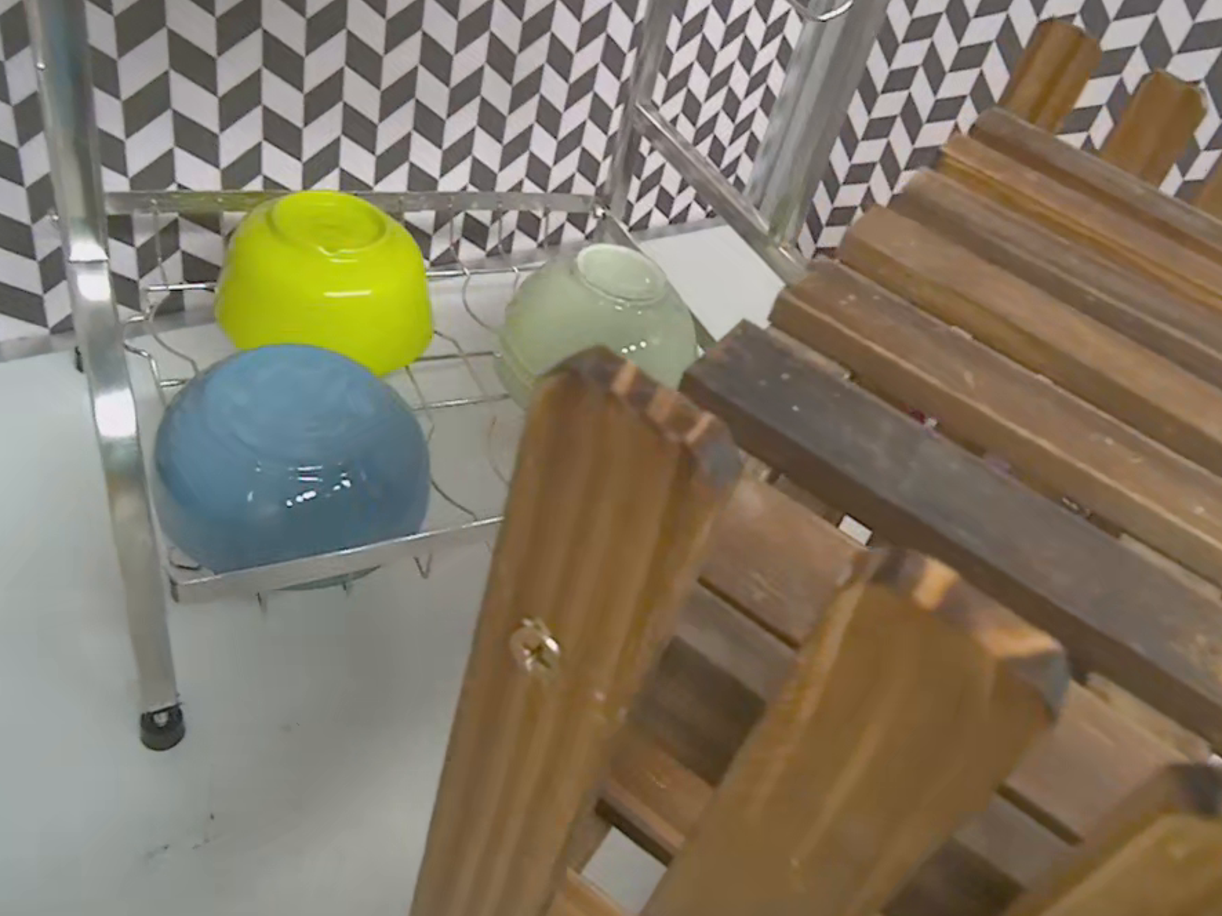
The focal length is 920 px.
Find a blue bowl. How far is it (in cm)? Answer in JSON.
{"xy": [288, 440], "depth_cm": 37.2}
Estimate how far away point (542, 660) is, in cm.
13.7
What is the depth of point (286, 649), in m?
0.417
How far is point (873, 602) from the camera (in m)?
0.100
